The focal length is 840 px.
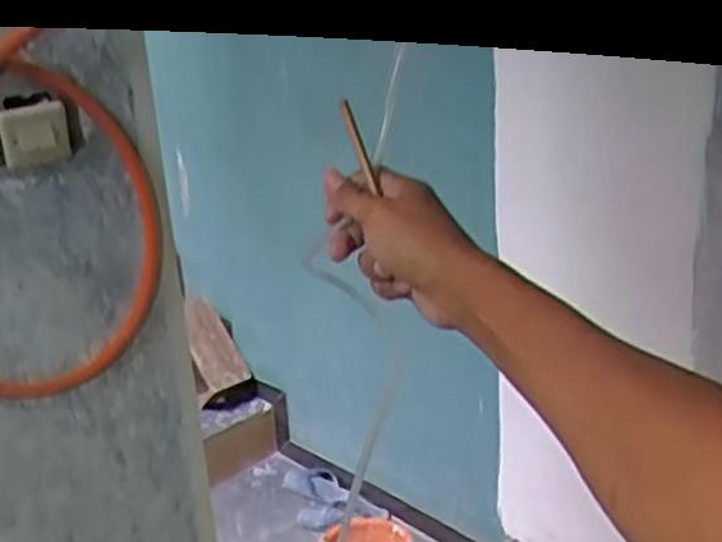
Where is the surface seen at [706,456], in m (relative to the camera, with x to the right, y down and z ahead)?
(0.181, 0.098, 0.434)

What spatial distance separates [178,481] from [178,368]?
19.5 centimetres

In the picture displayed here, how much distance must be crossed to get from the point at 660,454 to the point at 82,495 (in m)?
1.041

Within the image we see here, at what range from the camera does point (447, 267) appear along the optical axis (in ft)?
1.739

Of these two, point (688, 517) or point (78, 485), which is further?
point (78, 485)

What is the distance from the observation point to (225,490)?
111.91 inches

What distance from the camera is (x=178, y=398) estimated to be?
1361mm

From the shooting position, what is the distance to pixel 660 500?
438 mm

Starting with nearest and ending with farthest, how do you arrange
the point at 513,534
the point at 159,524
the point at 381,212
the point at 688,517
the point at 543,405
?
1. the point at 688,517
2. the point at 543,405
3. the point at 381,212
4. the point at 159,524
5. the point at 513,534

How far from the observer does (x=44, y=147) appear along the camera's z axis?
1.113 m

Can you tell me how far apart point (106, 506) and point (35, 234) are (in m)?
0.440

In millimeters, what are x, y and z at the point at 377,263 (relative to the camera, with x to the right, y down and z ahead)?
(12, -5, 584)

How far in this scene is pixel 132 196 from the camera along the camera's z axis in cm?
123.2

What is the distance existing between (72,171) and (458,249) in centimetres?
77.8

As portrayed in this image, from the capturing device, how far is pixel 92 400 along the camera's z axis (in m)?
1.252

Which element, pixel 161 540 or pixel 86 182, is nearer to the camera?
pixel 86 182

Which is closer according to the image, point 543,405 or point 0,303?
point 543,405

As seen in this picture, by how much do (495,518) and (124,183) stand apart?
63.48 inches

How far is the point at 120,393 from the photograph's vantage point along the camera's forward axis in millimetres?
1279

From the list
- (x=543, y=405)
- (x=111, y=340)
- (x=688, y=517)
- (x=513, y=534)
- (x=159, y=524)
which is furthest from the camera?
(x=513, y=534)

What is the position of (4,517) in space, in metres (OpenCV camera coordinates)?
(-0.498, 0.345, 1.209)

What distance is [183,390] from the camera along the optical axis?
4.514ft

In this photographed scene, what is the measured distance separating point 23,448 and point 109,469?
14.2 centimetres
